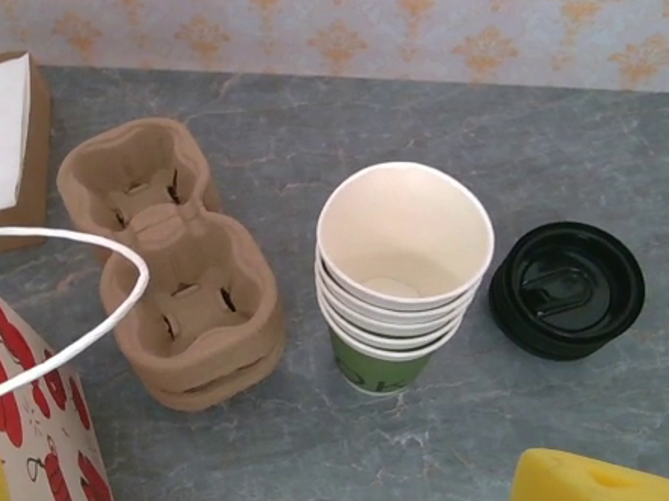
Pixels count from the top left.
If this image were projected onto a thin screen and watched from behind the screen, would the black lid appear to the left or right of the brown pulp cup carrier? Left
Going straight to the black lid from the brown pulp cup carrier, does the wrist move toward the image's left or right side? Right
